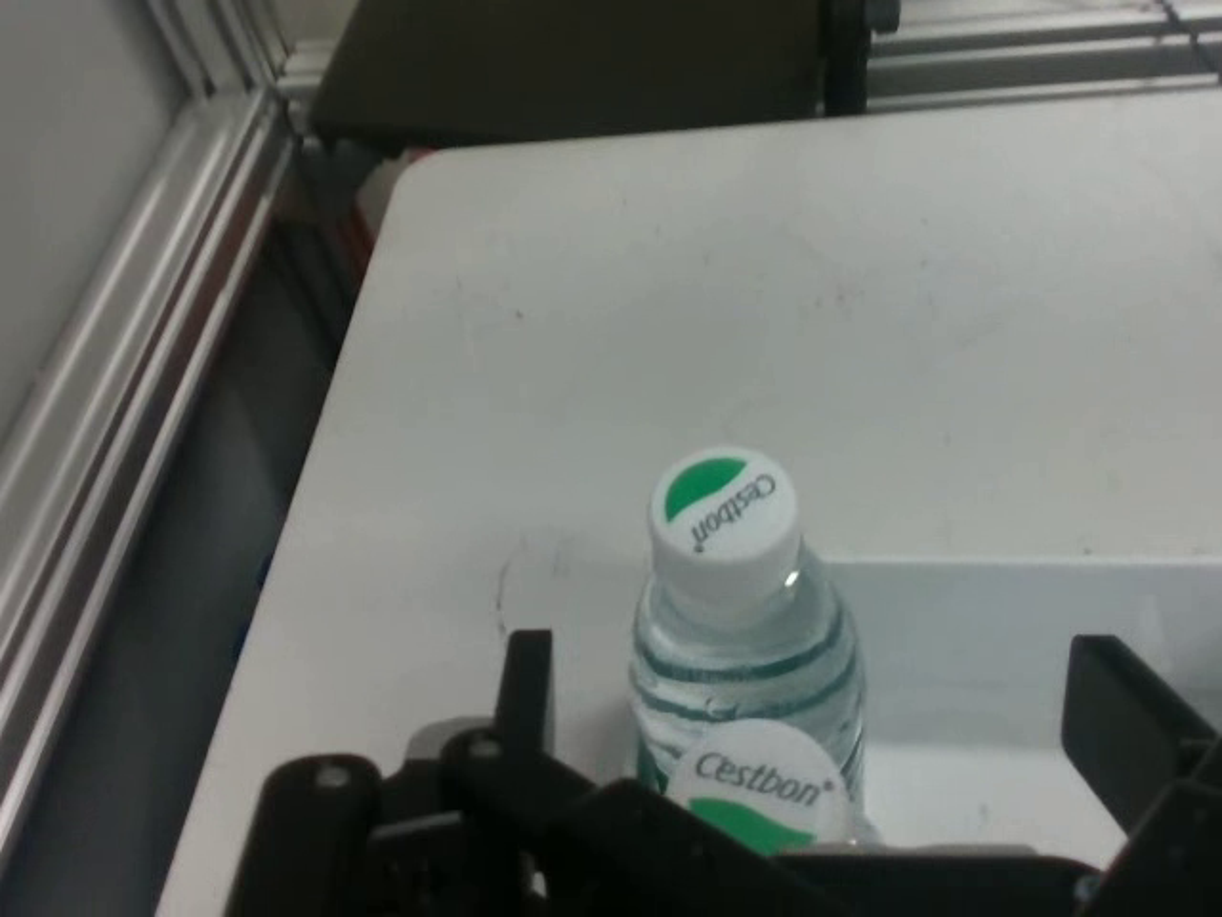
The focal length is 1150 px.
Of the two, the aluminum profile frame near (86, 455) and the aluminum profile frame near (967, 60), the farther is the aluminum profile frame near (967, 60).
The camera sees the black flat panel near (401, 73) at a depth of 0.742m.
